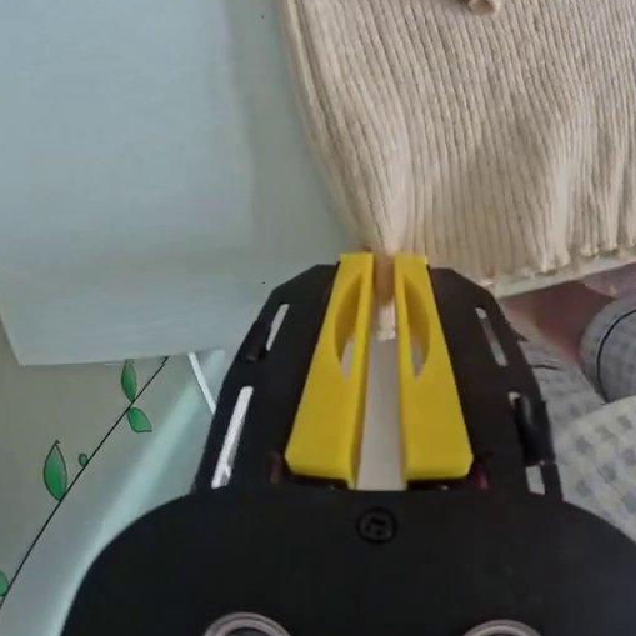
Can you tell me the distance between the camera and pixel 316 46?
0.443 feet

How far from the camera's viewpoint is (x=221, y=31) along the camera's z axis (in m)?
0.138

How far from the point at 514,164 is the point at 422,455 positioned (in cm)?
15.2

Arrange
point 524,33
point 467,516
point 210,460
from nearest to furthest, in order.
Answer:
1. point 467,516
2. point 210,460
3. point 524,33

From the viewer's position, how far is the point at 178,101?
0.155 meters

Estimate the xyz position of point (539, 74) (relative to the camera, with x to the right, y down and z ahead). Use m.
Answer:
(0.111, -0.125, 0.128)

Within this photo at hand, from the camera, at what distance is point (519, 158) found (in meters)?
0.144

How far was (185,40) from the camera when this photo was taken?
141 mm

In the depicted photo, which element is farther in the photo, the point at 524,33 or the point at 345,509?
the point at 524,33

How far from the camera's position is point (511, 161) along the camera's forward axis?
0.145 m

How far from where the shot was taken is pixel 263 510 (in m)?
0.057

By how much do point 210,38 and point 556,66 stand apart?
7.31 inches

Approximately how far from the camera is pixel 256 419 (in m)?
0.077

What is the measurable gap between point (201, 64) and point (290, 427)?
0.569ft

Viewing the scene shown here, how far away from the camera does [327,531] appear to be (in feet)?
0.174

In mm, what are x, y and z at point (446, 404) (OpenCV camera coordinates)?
(27, 19, 72)

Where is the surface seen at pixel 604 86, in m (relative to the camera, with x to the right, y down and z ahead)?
(0.158, -0.127, 0.124)

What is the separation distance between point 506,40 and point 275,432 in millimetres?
199

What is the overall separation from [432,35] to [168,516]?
20.3 cm

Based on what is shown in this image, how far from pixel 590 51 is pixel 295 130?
0.175 metres

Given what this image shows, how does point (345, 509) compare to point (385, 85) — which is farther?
point (385, 85)

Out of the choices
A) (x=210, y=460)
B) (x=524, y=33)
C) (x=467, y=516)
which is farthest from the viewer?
(x=524, y=33)

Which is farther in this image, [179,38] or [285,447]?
[179,38]
